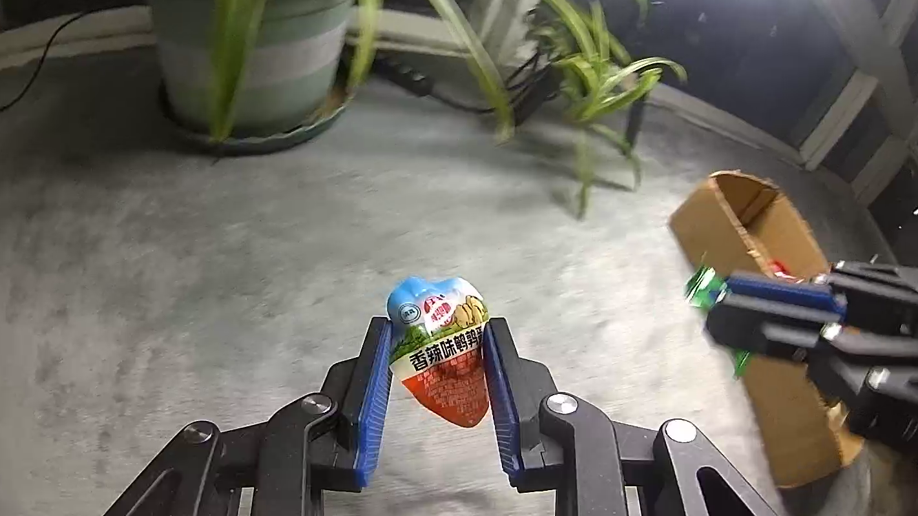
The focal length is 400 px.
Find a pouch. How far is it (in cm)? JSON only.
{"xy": [444, 360], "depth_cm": 11.2}
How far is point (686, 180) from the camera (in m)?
0.373
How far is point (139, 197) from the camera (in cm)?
18.6
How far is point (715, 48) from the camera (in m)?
0.451
